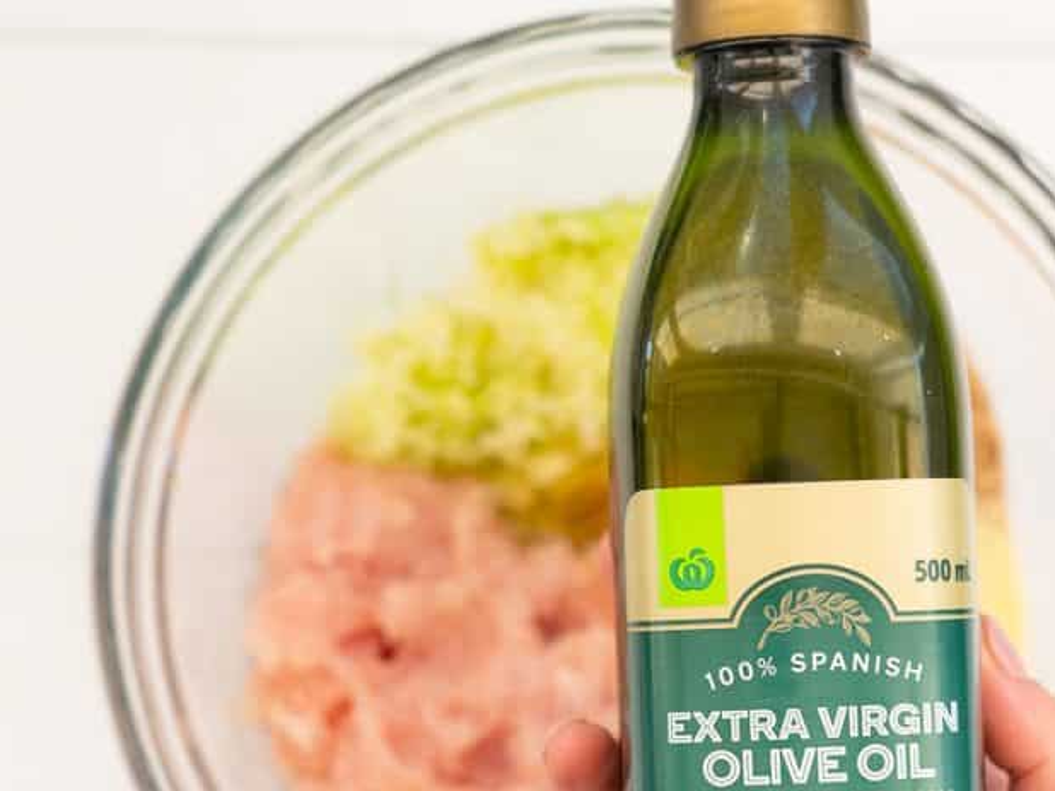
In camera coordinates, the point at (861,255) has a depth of 19 inches.
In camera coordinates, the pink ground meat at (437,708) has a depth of 23 inches.
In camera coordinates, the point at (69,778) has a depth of 24 inches.
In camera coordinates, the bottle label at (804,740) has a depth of 19 inches.
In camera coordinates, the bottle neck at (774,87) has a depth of 19 inches.
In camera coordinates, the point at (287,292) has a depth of 24 inches.
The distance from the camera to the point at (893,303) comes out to 19 inches.
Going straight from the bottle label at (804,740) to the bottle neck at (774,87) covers 5 inches.
